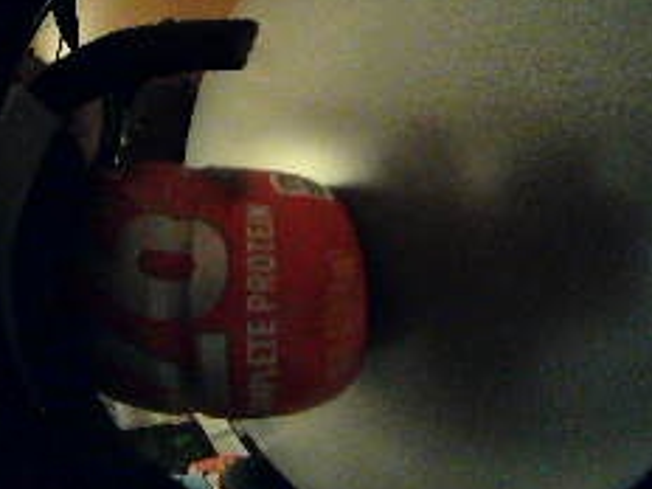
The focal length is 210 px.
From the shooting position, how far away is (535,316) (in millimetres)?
42

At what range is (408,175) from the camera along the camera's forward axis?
0.222ft

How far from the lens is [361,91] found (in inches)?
2.93

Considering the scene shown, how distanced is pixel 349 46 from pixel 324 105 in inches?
1.30

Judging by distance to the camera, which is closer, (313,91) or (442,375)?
(442,375)

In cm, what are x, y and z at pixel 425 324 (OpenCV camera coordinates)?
(3.5, 3.1, 7.1)

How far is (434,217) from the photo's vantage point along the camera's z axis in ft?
0.21

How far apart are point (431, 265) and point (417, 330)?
0.087ft

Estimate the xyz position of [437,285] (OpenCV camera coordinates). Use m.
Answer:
(0.037, 0.015, 0.066)

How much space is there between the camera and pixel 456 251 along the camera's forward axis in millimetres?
60

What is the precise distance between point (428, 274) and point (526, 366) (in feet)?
0.16

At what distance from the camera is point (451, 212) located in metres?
0.06

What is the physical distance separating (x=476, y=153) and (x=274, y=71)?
0.14 meters

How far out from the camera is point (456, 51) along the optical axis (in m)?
0.04

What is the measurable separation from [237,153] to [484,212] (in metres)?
0.17

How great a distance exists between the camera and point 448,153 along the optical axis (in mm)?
57

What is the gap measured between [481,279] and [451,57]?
79 millimetres

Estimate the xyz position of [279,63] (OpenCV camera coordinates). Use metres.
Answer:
(-0.037, -0.117, 0.110)

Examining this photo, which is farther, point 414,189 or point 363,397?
point 363,397

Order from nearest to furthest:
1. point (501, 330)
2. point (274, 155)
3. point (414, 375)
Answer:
point (501, 330)
point (414, 375)
point (274, 155)

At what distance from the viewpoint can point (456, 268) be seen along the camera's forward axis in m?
0.06

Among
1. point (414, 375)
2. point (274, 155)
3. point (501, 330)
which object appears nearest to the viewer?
point (501, 330)
